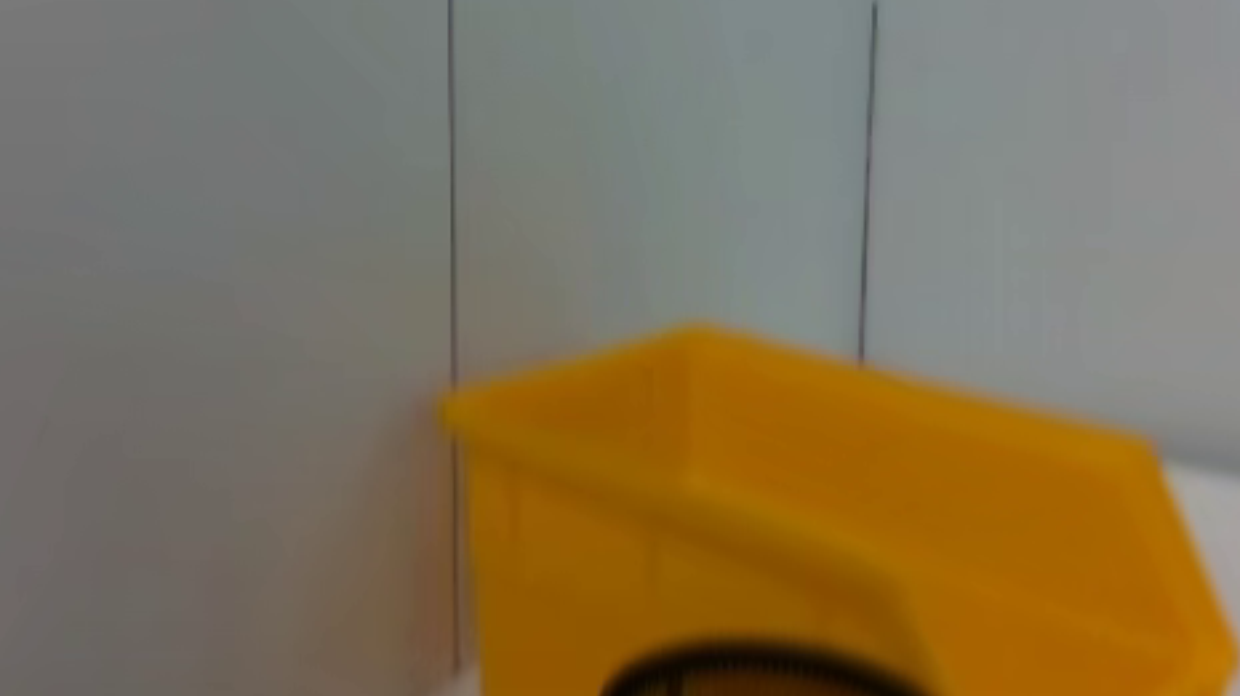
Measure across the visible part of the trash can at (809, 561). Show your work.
Real size ≈ 23.5 cm
Opposite edges: (469, 544), (1209, 581)
Size in pixels = √((1209 − 469)² + (581 − 544)²) = 741 px
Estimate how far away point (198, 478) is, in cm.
50.3
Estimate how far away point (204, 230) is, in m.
0.495
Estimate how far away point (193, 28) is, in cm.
48.2
